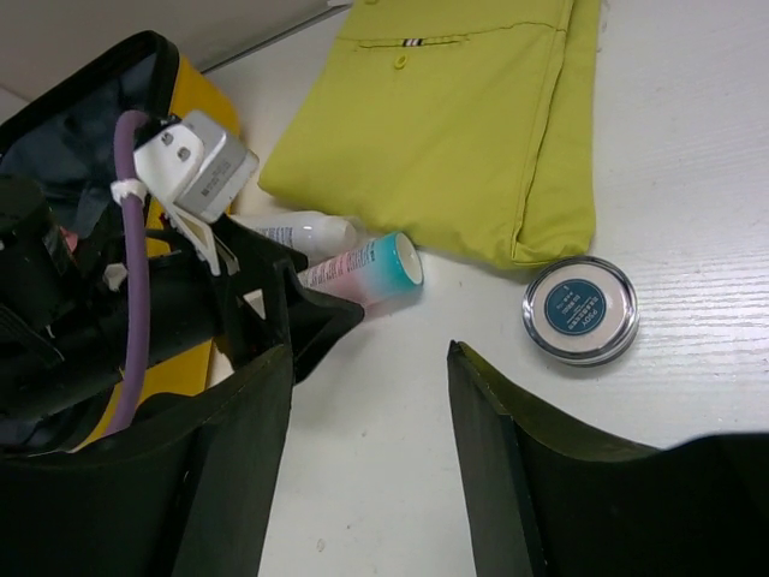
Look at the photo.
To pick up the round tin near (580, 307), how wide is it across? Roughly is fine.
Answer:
Close to 6cm.
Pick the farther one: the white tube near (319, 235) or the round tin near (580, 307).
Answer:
That would be the white tube.
